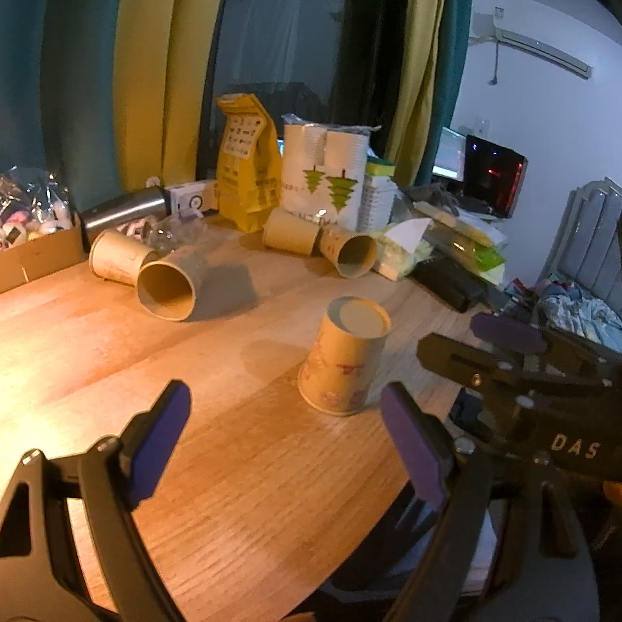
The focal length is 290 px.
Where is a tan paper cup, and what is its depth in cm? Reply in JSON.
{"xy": [337, 374], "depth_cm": 22.1}
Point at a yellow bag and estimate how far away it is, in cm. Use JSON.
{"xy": [249, 167], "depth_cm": 47.9}
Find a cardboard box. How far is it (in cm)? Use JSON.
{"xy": [68, 245], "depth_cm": 36.6}
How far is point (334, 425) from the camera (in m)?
0.23
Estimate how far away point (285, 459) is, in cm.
20.4
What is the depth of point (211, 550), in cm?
13.8
